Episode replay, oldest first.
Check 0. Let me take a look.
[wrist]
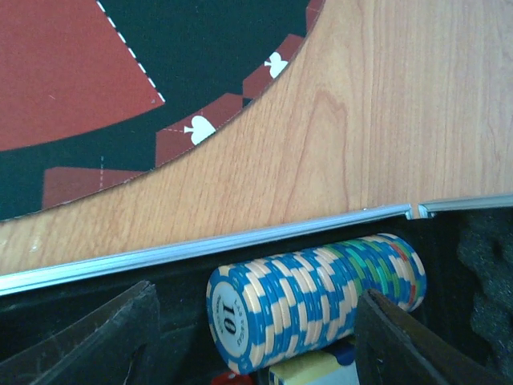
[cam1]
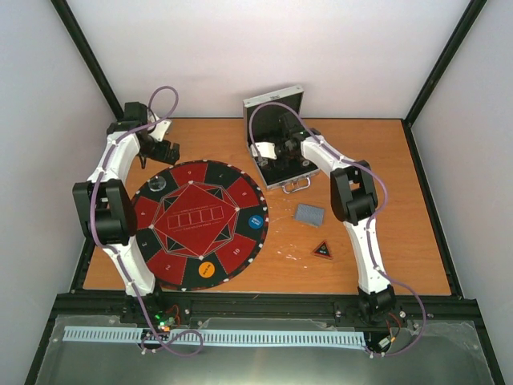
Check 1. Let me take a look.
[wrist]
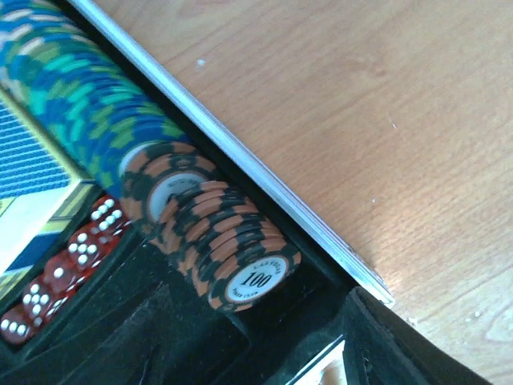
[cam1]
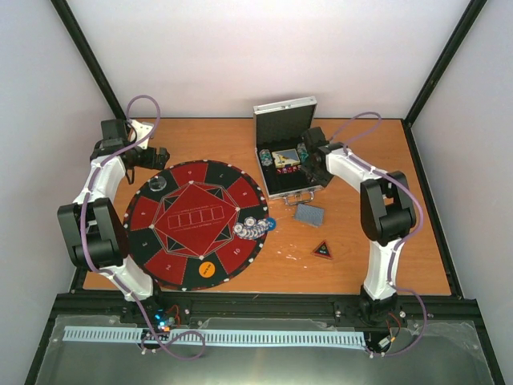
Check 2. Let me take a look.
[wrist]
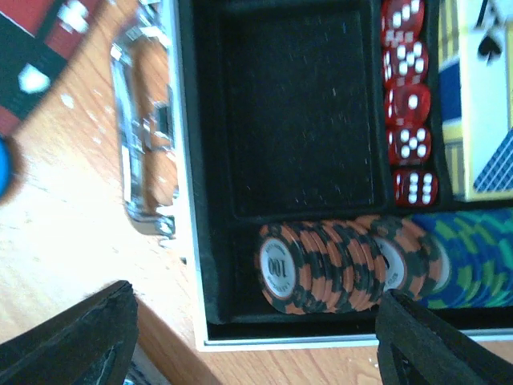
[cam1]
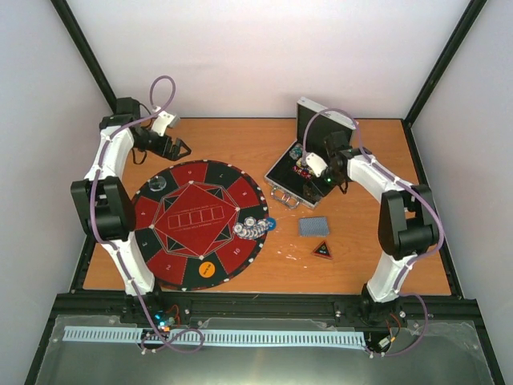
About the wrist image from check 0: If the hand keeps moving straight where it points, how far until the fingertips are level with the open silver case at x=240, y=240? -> 0.026 m.
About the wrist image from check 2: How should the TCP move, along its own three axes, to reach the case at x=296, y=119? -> 0.018 m to the right, 0.032 m up, 0.086 m forward.
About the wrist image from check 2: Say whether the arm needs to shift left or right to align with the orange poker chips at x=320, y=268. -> Right.
